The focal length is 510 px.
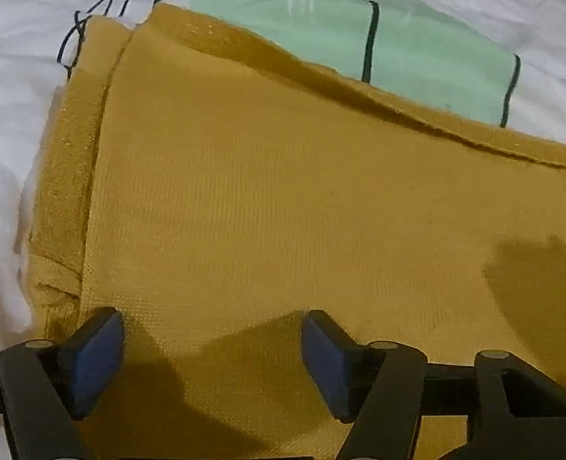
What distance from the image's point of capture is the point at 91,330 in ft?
0.380

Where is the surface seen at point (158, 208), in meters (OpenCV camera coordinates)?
(-0.040, -0.007, 0.161)

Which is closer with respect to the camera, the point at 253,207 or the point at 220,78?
the point at 253,207

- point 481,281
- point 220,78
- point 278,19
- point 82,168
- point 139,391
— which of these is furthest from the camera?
point 278,19

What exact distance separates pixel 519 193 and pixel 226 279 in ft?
0.514

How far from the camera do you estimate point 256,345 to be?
14.6 cm

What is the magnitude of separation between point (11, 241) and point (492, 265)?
0.178 m

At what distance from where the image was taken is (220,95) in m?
0.207

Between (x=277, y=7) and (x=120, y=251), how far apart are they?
20.4 centimetres

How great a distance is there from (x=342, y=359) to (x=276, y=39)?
21.4 cm

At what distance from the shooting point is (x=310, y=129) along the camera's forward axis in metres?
0.212

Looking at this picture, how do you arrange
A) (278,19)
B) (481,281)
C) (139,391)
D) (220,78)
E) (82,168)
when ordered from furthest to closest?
(278,19) > (220,78) > (481,281) > (82,168) > (139,391)

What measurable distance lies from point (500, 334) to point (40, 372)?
6.11 inches

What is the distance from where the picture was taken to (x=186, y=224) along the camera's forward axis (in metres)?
0.161

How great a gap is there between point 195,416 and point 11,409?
0.063m

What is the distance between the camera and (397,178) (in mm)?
209

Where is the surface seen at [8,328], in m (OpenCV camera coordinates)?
(-0.077, 0.029, 0.127)

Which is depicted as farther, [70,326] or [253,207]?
[253,207]

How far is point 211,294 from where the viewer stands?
0.494 ft

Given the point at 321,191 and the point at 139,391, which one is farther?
the point at 321,191

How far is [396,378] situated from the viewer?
0.312 ft

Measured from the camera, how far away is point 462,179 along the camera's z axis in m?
0.222

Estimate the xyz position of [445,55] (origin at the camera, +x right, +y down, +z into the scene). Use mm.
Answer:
(105, -107, 295)
